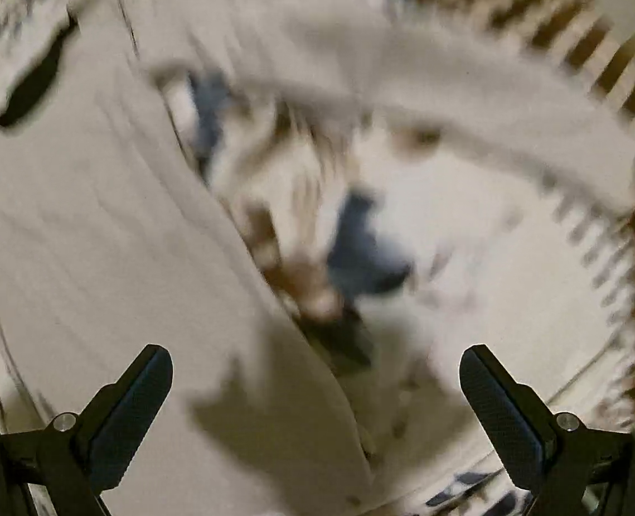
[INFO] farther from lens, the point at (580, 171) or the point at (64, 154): the point at (64, 154)
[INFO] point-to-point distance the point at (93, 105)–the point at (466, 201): 16 inches
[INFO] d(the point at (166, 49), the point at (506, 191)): 14 inches
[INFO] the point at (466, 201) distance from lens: 11 inches
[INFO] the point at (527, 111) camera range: 10 inches
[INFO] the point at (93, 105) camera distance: 12 inches
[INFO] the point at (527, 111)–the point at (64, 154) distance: 20 inches
